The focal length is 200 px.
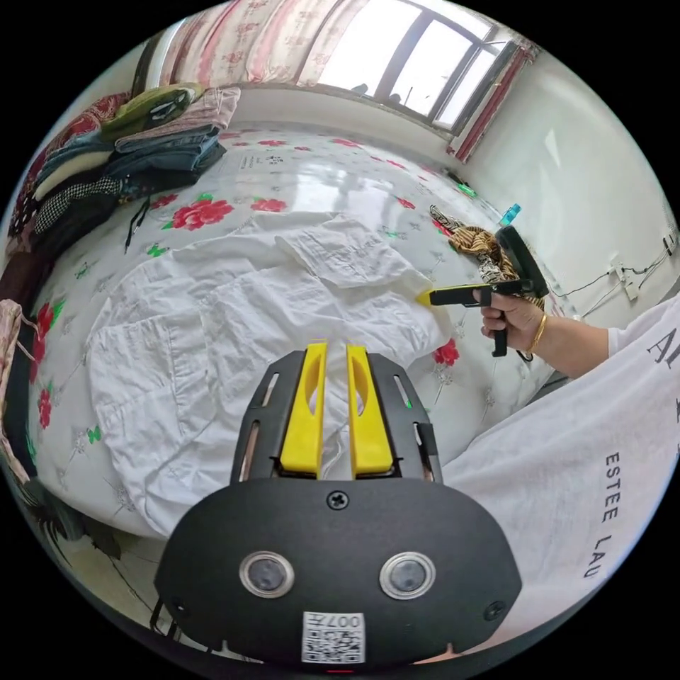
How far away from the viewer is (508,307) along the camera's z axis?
0.716 feet

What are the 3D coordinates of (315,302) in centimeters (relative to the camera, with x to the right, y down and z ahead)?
(-4.1, -6.5, 28.7)

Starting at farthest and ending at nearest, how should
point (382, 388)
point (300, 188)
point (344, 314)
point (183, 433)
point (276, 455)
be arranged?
point (300, 188) > point (344, 314) > point (183, 433) > point (382, 388) > point (276, 455)

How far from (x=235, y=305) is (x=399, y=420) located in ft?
0.833

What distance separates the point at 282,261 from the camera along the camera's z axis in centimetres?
31.0

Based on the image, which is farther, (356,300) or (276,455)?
(356,300)

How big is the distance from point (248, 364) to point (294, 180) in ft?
2.060

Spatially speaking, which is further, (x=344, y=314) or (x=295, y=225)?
(x=295, y=225)

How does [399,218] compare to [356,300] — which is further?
[399,218]

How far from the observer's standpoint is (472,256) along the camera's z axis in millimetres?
592

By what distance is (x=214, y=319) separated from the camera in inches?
9.19

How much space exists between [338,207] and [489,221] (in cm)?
134.8

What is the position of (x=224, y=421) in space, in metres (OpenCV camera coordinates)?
(-0.142, 0.090, 0.203)

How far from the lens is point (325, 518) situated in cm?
4.1

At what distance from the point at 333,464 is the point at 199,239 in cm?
46.9

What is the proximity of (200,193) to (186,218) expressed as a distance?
15.4cm

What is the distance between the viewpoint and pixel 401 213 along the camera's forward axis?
0.572 meters

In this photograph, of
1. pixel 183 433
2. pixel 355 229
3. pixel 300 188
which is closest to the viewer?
pixel 183 433

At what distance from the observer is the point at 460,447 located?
27.0 centimetres

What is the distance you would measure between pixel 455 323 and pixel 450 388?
0.156 metres

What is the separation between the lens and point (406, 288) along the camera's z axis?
0.334m

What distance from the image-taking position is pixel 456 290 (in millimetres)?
273

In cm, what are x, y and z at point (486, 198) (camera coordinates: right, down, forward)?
(151.5, -155.2, 141.8)
